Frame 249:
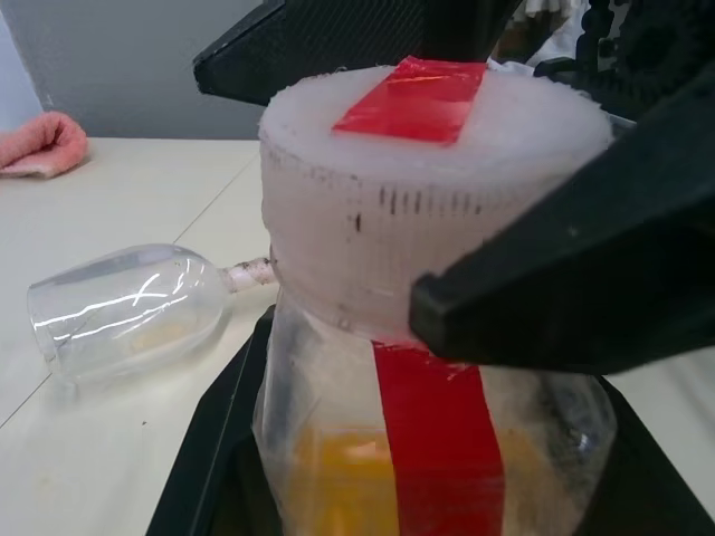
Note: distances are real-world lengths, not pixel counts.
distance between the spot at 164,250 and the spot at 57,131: 0.518 m
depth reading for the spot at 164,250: 0.249 m
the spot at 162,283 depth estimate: 0.236 m
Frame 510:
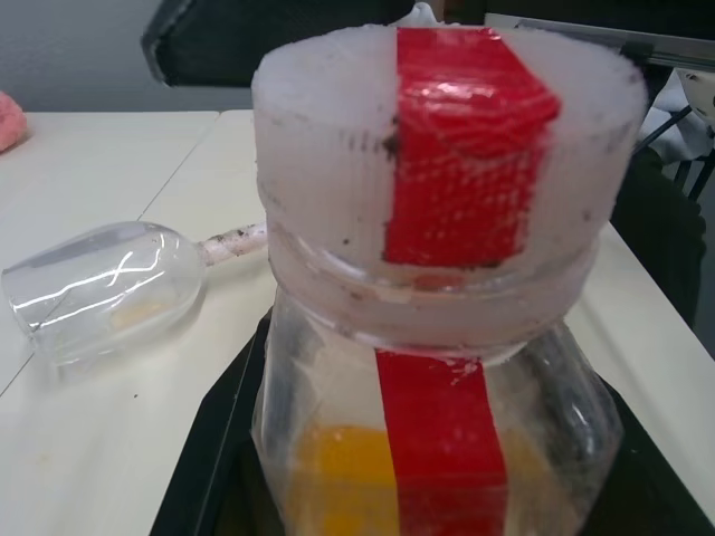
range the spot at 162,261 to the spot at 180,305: 0.032 m
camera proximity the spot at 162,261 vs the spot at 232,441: The spot at 232,441
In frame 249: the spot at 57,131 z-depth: 0.617 m
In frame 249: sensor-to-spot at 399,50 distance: 0.098 m
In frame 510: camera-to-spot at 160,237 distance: 0.245 m
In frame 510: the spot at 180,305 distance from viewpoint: 0.262 m
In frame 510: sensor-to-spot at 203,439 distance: 0.063 m
